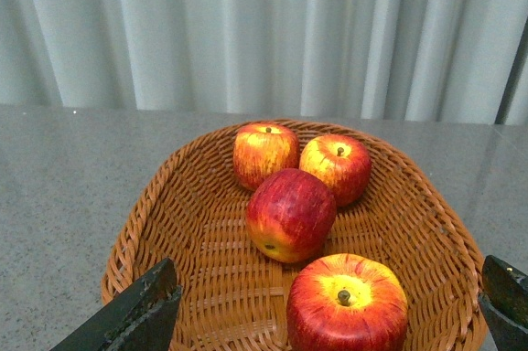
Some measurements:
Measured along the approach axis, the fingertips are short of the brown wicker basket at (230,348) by 7.1 cm.
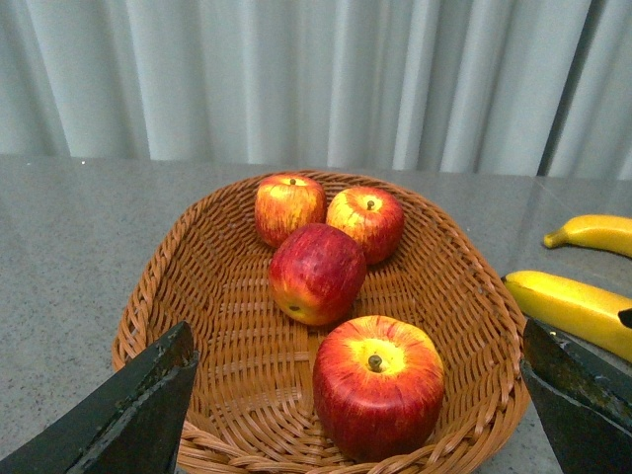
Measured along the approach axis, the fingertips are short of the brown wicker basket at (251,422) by 6.8 cm.
